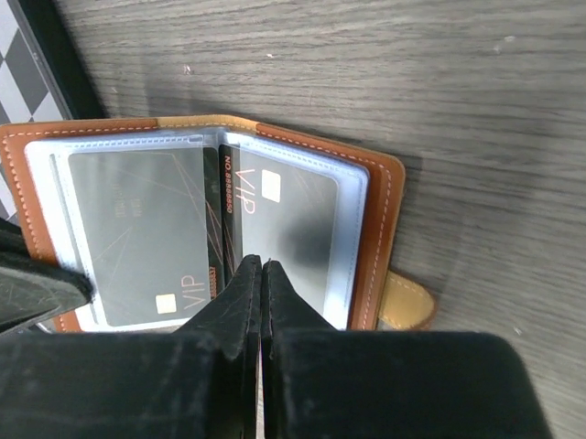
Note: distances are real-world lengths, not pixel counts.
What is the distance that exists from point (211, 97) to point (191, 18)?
3.1 cm

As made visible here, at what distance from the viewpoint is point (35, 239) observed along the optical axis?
0.507 feet

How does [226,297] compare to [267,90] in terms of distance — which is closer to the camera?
[226,297]

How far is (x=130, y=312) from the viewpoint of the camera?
176 mm

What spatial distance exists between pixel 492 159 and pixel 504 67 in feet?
0.077

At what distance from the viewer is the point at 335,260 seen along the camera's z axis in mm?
141

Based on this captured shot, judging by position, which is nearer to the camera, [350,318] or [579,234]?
[579,234]

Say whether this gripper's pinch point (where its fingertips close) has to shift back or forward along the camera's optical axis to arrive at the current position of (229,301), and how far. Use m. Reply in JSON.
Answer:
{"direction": "back", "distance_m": 0.052}

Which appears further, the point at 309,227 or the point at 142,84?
the point at 142,84

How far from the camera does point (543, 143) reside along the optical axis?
10.1 centimetres

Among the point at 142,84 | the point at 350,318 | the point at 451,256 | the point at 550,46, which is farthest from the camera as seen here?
the point at 142,84

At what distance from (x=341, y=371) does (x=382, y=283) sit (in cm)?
11.1

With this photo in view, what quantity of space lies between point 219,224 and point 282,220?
3.3cm

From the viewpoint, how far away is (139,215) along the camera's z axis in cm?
15.7

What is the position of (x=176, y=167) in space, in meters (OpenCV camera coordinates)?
(-0.046, -0.020, 0.153)

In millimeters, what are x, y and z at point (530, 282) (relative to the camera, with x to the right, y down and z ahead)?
(67, 18, 115)

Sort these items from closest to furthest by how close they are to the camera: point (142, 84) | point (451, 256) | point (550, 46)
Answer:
point (550, 46), point (451, 256), point (142, 84)

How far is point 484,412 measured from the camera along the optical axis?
0.031 meters

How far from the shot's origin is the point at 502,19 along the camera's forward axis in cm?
9.7

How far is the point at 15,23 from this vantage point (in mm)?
196

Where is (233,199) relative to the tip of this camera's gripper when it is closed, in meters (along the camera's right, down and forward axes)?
(-0.014, -0.026, 0.016)

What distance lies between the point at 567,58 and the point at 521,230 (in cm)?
4.3

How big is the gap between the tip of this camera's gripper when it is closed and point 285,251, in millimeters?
12

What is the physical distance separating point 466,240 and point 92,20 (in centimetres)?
19.7

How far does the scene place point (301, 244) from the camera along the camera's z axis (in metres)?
0.148

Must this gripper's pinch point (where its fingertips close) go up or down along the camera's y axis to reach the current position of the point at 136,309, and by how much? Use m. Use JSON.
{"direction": "down", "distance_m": 0.024}

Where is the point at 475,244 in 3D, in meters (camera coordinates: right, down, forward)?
(0.054, 0.008, 0.120)
